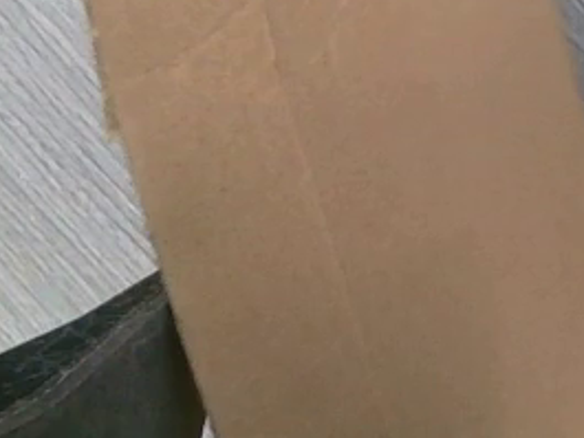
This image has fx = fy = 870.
distance from camera to pixel column 199, row 241 (m)?
0.124 m
Any idea how far pixel column 230, row 126 is from pixel column 353, row 58 (m)?
0.036 m
What distance is pixel column 514, row 353 from the camera at (m)?
0.176 m
